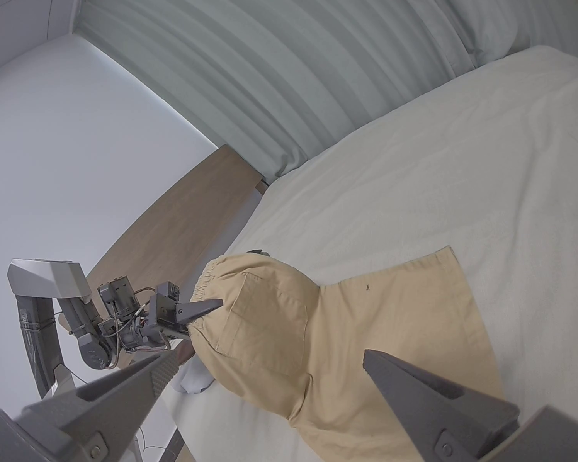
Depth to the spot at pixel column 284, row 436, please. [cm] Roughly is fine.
20
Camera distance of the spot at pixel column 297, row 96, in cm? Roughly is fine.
106
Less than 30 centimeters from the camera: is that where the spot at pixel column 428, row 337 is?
Yes.
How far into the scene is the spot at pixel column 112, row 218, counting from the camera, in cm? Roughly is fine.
82
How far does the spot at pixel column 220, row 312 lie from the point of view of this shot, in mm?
245
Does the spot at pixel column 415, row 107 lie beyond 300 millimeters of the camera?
Yes.
